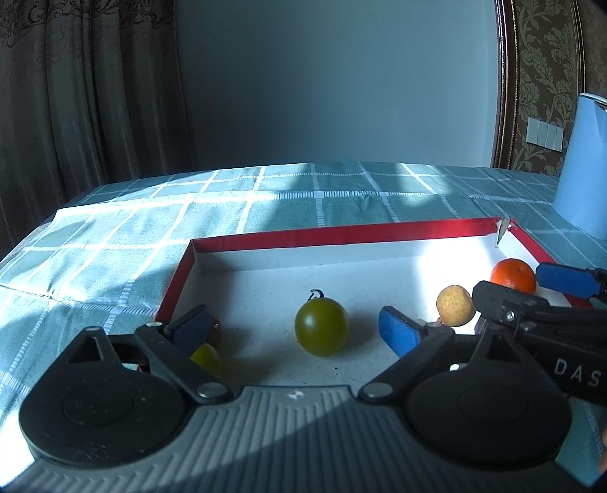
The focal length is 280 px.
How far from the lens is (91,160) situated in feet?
2.144

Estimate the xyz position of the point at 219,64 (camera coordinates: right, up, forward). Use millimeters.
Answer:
(-300, 694, 929)

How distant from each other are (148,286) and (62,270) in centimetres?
14.4

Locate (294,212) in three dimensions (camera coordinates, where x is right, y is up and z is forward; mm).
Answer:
(-1, 33, 341)

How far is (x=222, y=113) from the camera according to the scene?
3.402 ft

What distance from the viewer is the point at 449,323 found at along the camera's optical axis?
0.172 meters

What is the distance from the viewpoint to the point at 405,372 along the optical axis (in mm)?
65

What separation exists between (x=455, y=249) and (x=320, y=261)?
0.135 meters

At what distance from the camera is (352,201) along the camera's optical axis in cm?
36.1

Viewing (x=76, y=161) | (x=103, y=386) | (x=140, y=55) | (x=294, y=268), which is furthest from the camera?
(x=140, y=55)

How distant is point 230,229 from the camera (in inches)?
12.33

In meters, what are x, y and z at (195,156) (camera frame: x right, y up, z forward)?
(-0.444, 0.372, 1.166)

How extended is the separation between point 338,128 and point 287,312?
908mm

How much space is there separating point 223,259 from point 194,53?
3.592 ft

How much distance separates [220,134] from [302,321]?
3.593 ft

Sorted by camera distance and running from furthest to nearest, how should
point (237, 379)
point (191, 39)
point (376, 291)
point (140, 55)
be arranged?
point (191, 39), point (140, 55), point (376, 291), point (237, 379)

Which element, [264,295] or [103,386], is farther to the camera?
[264,295]

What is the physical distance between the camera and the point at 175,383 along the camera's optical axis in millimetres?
63

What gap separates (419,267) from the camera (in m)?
0.233

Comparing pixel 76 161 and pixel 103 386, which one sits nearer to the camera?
pixel 103 386

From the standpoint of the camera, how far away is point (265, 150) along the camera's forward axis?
1082 millimetres

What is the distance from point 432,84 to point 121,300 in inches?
40.44
